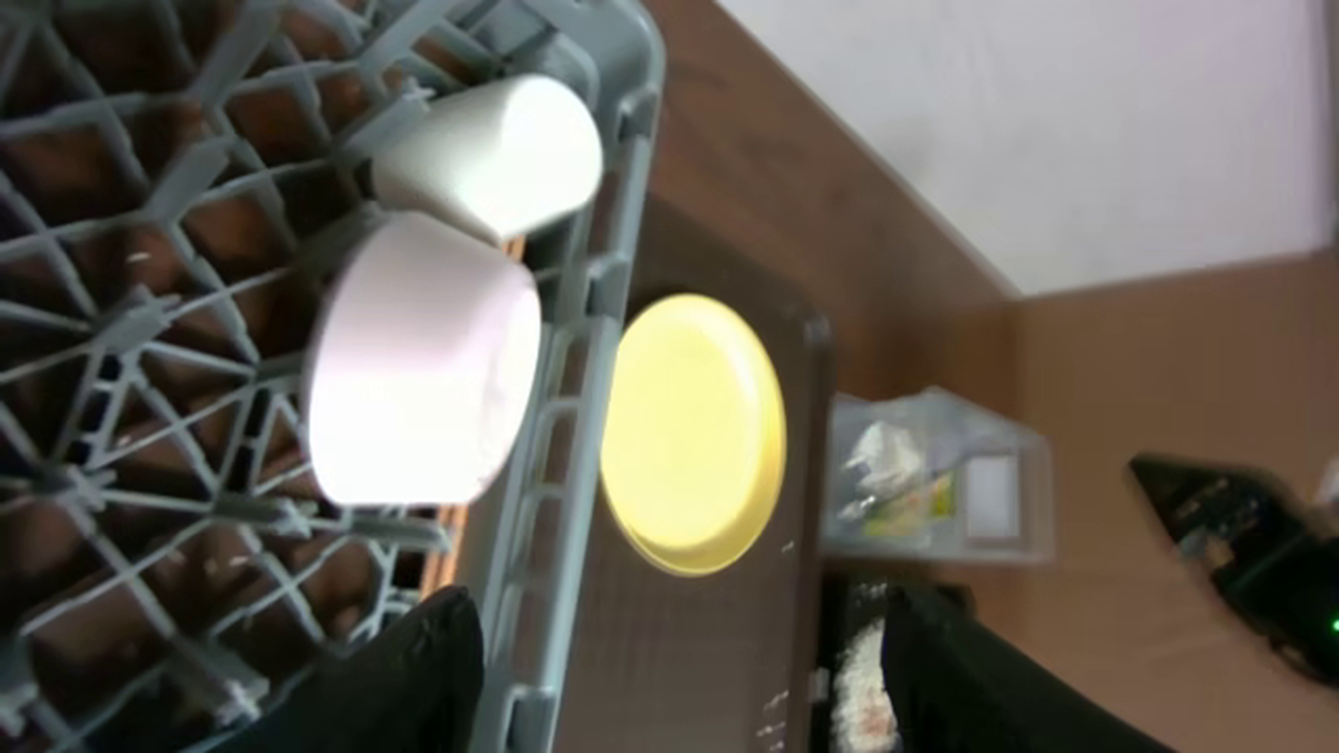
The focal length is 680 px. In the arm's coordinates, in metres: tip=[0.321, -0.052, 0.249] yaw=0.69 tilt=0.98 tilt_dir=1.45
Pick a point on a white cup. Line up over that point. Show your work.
White cup: at (421, 364)
Where the gripper would land: (202, 526)
Offset right in the image ≈ 0.034 m
Offset up in the image ≈ 0.056 m
Image right, in the arm's axes = (cos(yaw), sin(yaw)) = (cos(0.69), sin(0.69)) = (0.771, 0.637)
Image up, in the arm's axes = (-sin(yaw), cos(yaw)) = (-0.637, 0.771)
Move = offset right * image right + offset up * image up = 0.034 * (0.771, 0.637) + 0.056 * (-0.637, 0.771) = (-0.009, 0.065) m
New position = tip + move = (0.321, -0.052) + (-0.009, 0.065) = (0.312, 0.013) m
Length of the move = sqrt((-0.009)^2 + 0.065^2) = 0.066 m
Lined up before moving (within 0.02 m)? 0.066 >= 0.02, so no
